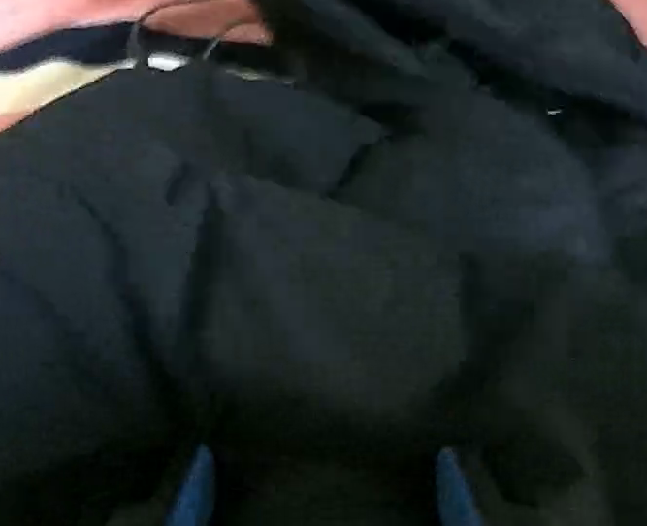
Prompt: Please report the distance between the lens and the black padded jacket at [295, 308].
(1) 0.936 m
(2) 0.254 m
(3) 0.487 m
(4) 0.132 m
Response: 4

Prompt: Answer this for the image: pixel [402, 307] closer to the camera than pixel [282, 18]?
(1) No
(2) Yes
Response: 2

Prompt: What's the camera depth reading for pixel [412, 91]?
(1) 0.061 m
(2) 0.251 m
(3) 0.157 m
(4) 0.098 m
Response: 2

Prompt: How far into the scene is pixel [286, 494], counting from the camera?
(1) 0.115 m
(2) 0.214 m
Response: 1

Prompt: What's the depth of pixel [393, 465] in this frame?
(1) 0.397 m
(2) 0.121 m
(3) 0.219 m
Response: 2

